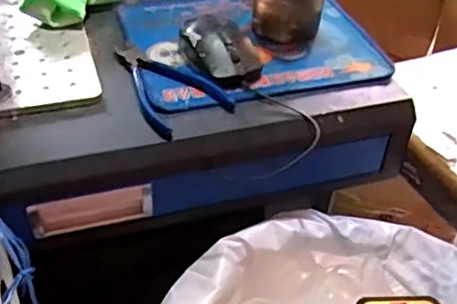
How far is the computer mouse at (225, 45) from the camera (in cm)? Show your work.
Opposite edges: (182, 25), (260, 74)
Real span parallel to the image plane ~ 9.4 cm
Span in pixels = sqrt((260 - 182)**2 + (74 - 25)**2) = 92 px
Focal length ~ 570 px
Depth = focal length * real span / span in pixels = 570 * 9.4 / 92 = 58.2 cm
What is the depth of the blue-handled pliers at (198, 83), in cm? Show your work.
Opposite edges: (127, 47), (170, 141)
Real span parallel to the image plane ~ 9.9 cm
Span in pixels = sqrt((170 - 127)**2 + (141 - 47)**2) = 103 px
Depth = focal length * real span / span in pixels = 570 * 9.9 / 103 = 54.8 cm
